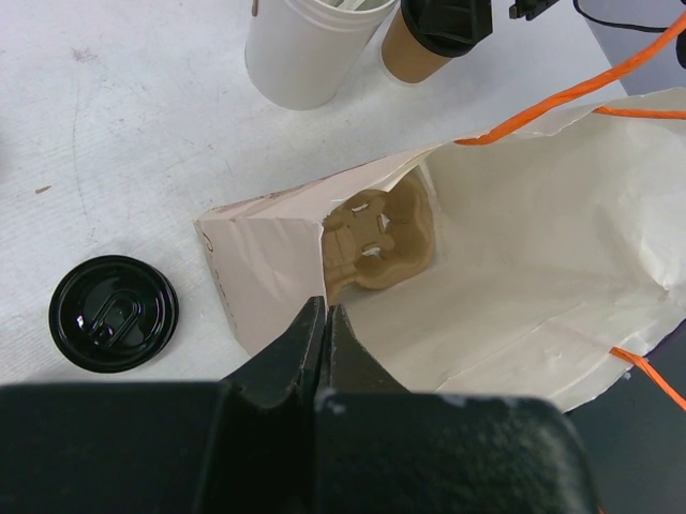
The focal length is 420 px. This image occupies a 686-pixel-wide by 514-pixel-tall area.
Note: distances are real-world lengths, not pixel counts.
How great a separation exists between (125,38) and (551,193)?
0.40 metres

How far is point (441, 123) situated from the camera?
49.6 centimetres

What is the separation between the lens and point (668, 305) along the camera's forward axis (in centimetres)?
24.5

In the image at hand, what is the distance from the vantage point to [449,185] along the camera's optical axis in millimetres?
386

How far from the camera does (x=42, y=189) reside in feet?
1.17

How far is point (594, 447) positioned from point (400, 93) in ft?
1.60

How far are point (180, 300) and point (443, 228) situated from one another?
0.25 meters

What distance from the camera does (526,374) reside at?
0.24 m

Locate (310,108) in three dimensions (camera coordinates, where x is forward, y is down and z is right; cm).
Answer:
(44.2, -16.1, -3.2)

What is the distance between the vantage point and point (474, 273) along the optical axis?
37.1 cm

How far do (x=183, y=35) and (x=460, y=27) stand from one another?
0.867ft

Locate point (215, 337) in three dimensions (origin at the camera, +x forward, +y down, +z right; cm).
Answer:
(38.6, 7.0, -11.5)

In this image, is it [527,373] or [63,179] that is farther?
[63,179]

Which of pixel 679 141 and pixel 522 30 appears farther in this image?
pixel 522 30

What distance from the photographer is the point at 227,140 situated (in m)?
0.41

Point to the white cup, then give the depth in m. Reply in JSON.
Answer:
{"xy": [306, 48], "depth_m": 0.344}

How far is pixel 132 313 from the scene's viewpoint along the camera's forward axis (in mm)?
335

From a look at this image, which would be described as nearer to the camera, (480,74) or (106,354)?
(106,354)
